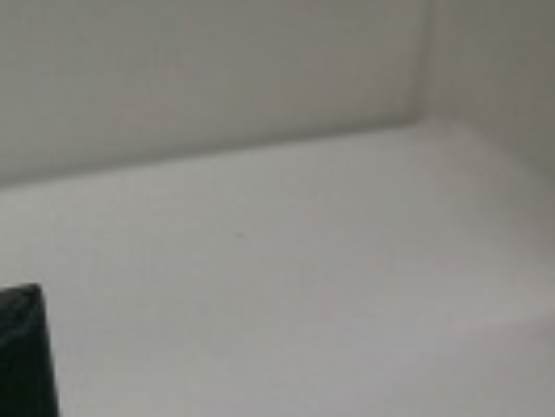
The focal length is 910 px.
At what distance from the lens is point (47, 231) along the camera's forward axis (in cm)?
27.7

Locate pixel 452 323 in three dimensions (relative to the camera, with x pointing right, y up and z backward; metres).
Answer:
(0.051, -0.033, -0.257)

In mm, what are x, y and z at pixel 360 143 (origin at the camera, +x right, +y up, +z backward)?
(32, 24, -344)

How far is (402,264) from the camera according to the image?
0.917 ft

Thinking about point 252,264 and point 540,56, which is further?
point 540,56

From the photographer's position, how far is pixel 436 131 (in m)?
0.359

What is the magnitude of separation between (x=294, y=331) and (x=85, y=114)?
103 millimetres

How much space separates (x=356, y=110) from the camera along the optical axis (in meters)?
0.355

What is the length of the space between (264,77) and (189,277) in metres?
0.094

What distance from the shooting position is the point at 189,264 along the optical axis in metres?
0.270

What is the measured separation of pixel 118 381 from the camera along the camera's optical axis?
0.225m

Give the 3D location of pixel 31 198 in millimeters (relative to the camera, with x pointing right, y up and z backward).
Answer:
(-74, 2, -291)

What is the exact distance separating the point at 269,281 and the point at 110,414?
0.069m

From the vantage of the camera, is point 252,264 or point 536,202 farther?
point 536,202

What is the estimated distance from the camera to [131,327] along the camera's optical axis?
0.802ft

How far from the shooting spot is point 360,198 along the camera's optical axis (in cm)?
31.1

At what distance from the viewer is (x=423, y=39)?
1.170 feet

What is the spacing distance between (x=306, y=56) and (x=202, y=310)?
120 millimetres

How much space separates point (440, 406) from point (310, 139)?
0.467 ft

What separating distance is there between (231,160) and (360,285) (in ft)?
0.258
